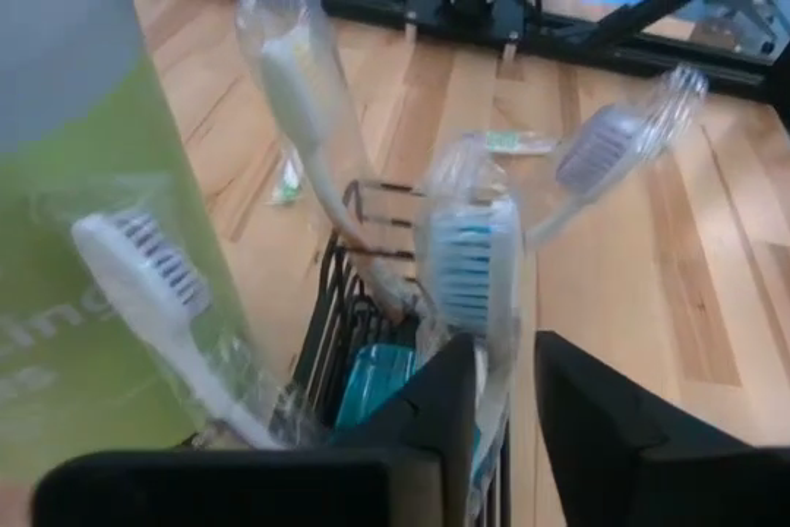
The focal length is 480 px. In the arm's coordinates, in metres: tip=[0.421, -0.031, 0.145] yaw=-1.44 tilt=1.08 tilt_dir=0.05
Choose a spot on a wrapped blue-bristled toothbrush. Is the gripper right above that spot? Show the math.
Wrapped blue-bristled toothbrush: pixel (470, 271)
Going straight down, the gripper lands at: (442, 521)
Gap right in the picture ≈ -0.010 m (measured parallel to the ground, though from here the point appears right of the landing spot)
Gap up in the picture ≈ 0.016 m
Picture right, in the arm's axes = (cos(yaw), sin(yaw)) = (cos(-1.44), sin(-1.44)) = (0.130, -0.991)
Picture up, in the arm's axes = (-sin(yaw), cos(yaw)) = (0.991, 0.130)
Move = gap right × picture right + gap up × picture up = -0.010 × (0.130, -0.991) + 0.016 × (0.991, 0.130) = (0.015, 0.012) m
Target = tip + move = (0.421, -0.031) + (0.015, 0.012) = (0.436, -0.019) m
Distance to move = √(0.015² + 0.012²) = 0.019 m
Lined up (within 0.02 m)? 0.019 < 0.02, so yes
